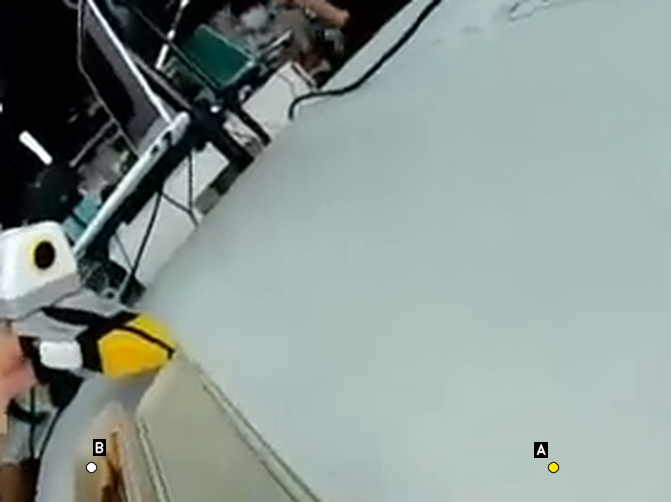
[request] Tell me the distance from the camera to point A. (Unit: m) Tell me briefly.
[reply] Close to 0.095 m.
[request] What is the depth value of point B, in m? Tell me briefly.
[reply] About 0.264 m.
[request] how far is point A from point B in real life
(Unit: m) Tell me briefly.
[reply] roughly 0.276 m
